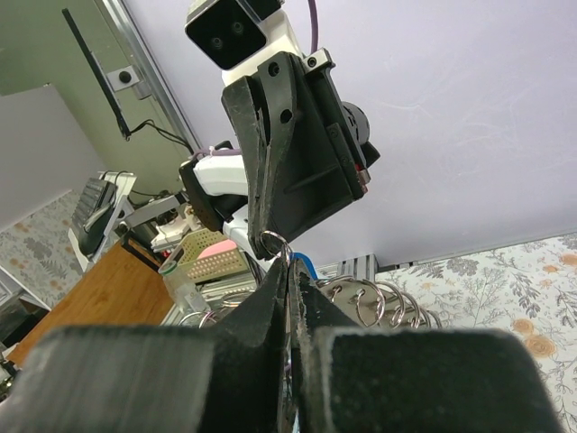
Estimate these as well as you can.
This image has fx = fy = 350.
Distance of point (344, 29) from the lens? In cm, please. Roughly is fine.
~63 centimetres.
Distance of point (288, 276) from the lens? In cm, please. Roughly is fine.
~12 centimetres.
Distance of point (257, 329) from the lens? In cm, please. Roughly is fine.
~8 centimetres.
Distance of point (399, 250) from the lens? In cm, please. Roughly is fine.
~83 centimetres.
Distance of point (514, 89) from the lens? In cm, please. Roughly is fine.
~63 centimetres.
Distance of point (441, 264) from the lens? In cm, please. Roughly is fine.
~73 centimetres.
